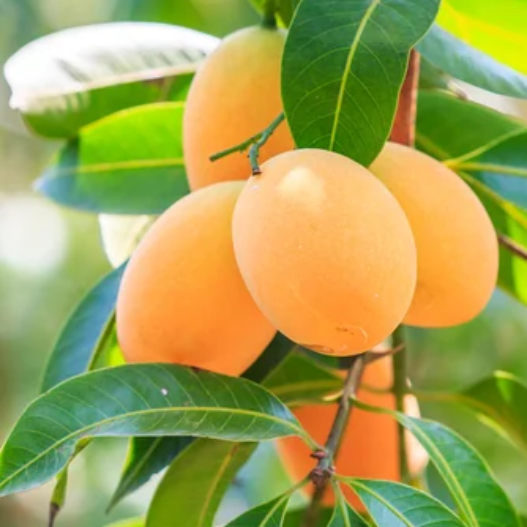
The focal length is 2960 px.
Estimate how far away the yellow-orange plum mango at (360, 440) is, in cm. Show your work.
Opposite edges: (289, 478), (416, 401)
True span ≈ 4.7 cm
Span in the image = sqrt((416 - 289)^2 + (478 - 401)^2) = 149 px
Depth = focal length * true span / span in the image = 2960 * 4.7 / 149 = 93.4 cm
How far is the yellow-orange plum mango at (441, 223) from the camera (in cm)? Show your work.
Opposite edges: (405, 145), (446, 327)
True span ≈ 5.3 cm
Span in the image = sqrt((446 - 405)^2 + (327 - 145)^2) = 187 px
Depth = focal length * true span / span in the image = 2960 * 5.3 / 187 = 83.9 cm
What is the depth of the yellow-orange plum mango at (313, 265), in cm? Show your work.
Opposite edges: (326, 150), (326, 354)
True span ≈ 5.4 cm
Span in the image = 354 - 150 = 204 px
Depth = focal length * true span / span in the image = 2960 * 5.4 / 204 = 78.4 cm
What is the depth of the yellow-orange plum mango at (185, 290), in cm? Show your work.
Opposite edges: (232, 181), (232, 376)
True span ≈ 5.4 cm
Span in the image = 376 - 181 = 195 px
Depth = focal length * true span / span in the image = 2960 * 5.4 / 195 = 82.0 cm
